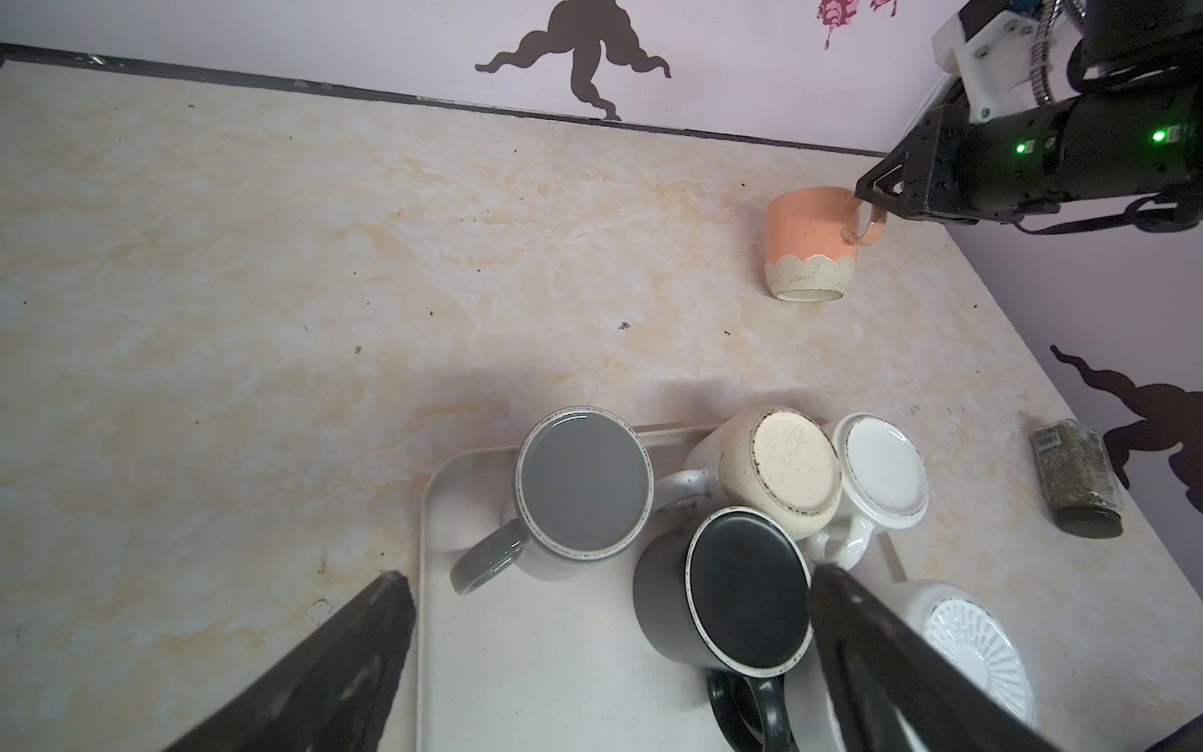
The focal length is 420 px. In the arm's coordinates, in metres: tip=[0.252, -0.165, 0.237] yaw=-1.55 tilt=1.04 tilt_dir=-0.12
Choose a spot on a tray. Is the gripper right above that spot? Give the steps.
Tray: at (541, 669)
Spot straight below the gripper: (527, 625)
Offset right in the image ~ 0.012 m
Offset up in the image ~ -0.022 m
Image right, in the arm's axes = (cos(yaw), sin(yaw)) = (cos(-1.55), sin(-1.55)) = (0.021, -1.000)
Image up, in the arm's axes = (-sin(yaw), cos(yaw)) = (1.000, 0.021)
Move = offset right * image right + offset up * image up = 0.012 * (0.021, -1.000) + (-0.022) * (1.000, 0.021) = (-0.022, -0.012) m
New position = tip + move = (0.252, -0.165) + (-0.022, -0.012) = (0.230, -0.177) m
Length of the move = sqrt((-0.022)**2 + (-0.012)**2) = 0.025 m
Lined up (within 0.02 m)? 0.025 >= 0.02, so no
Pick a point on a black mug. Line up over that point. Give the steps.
Black mug: at (720, 573)
Spot straight below the gripper: (527, 625)
Offset right in the image ~ 0.098 m
Offset up in the image ~ 0.022 m
Image right, in the arm's axes = (cos(yaw), sin(yaw)) = (cos(-1.55), sin(-1.55)) = (0.021, -1.000)
Image up, in the arm's axes = (-sin(yaw), cos(yaw)) = (1.000, 0.021)
Move = offset right * image right + offset up * image up = 0.098 * (0.021, -1.000) + 0.022 * (1.000, 0.021) = (0.024, -0.098) m
New position = tip + move = (0.252, -0.165) + (0.024, -0.098) = (0.276, -0.263) m
Length of the move = sqrt(0.024**2 + (-0.098)**2) = 0.101 m
Lined up before moving (within 0.02 m)? 0.101 >= 0.02, so no
